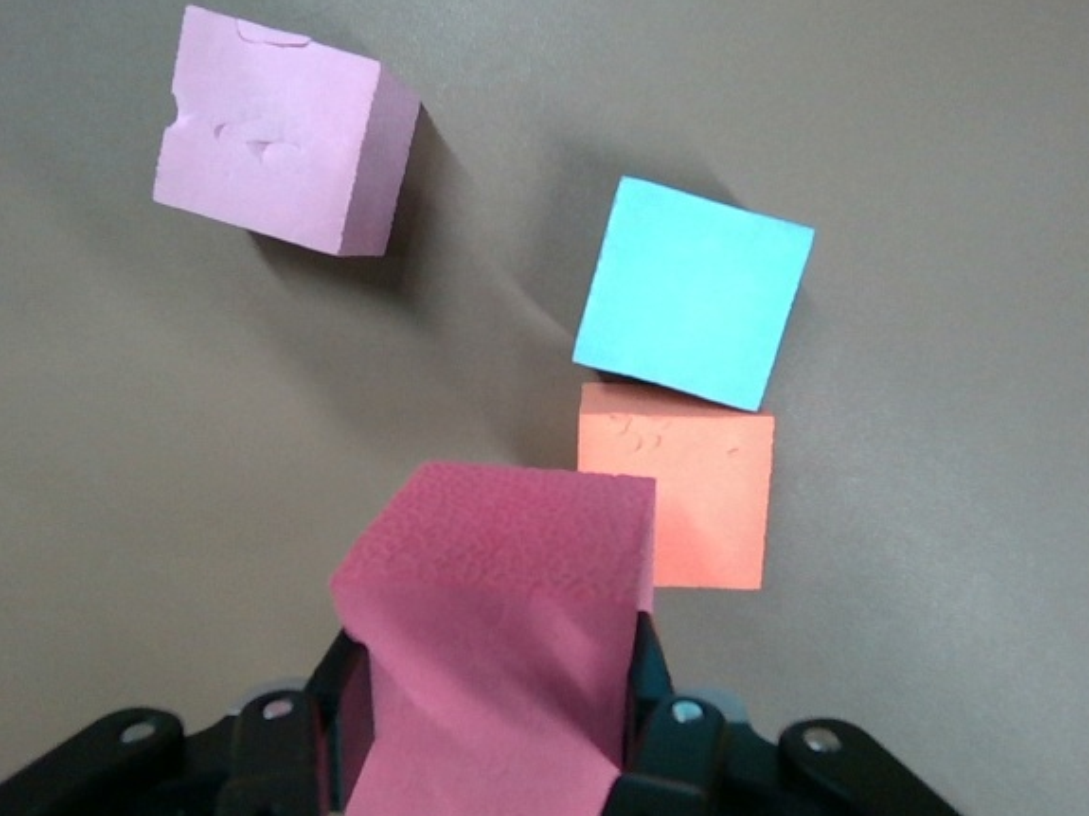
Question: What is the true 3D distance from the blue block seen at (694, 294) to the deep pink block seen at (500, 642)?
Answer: 13.4 cm.

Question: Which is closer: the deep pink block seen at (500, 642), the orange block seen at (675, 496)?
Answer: The deep pink block.

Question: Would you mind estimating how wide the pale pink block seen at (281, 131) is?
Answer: 7.7 cm.

